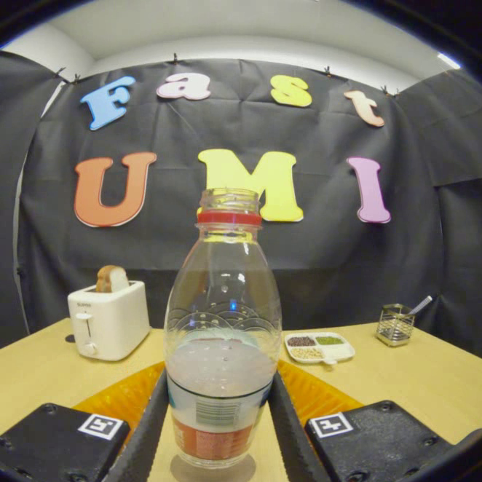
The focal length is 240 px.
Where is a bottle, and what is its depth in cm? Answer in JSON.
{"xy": [224, 301], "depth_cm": 10.0}
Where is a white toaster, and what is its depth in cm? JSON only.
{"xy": [108, 314], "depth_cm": 43.5}
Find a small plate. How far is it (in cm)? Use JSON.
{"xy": [317, 346], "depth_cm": 49.1}
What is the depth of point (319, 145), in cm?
75.5
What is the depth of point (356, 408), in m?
0.07
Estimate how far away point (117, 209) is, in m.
0.72
